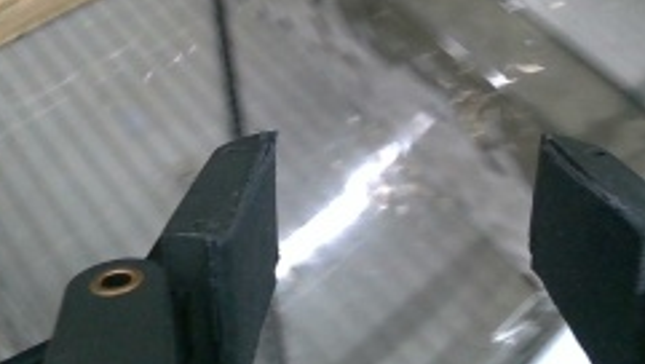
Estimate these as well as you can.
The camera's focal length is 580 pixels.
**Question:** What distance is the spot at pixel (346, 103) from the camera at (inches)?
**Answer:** About 10.1 inches

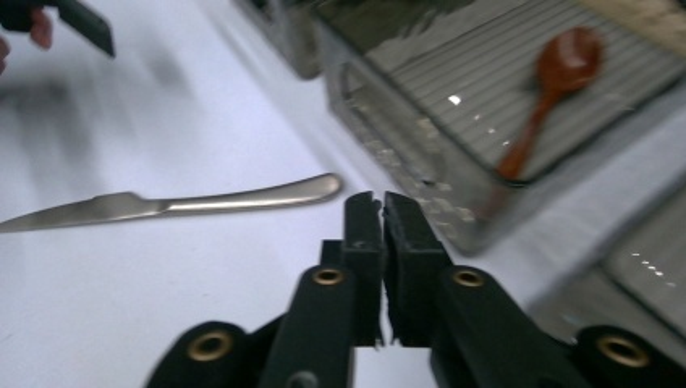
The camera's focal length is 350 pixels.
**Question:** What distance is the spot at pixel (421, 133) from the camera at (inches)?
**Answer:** About 6.2 inches

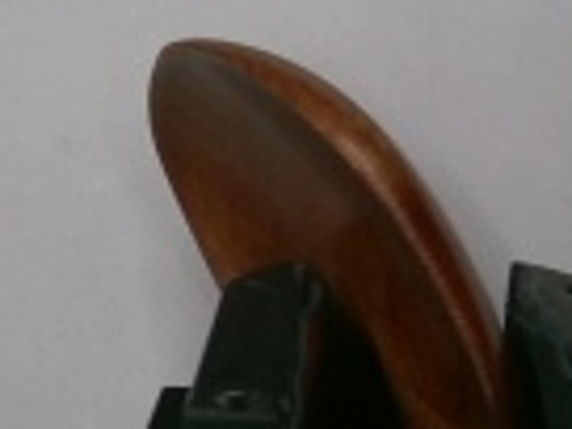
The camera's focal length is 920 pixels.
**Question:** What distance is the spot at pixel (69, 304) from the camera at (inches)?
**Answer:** About 4.7 inches

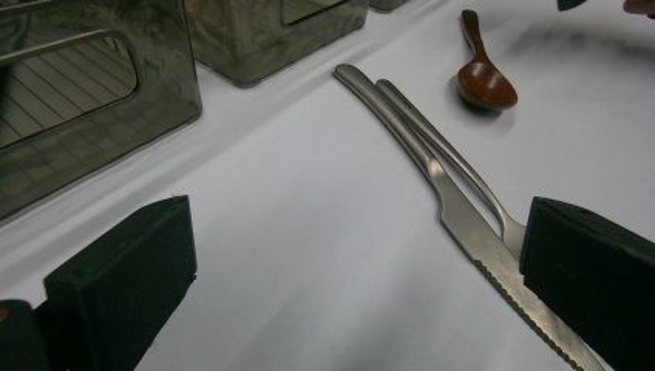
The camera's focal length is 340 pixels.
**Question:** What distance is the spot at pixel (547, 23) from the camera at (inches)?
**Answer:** About 14.0 inches

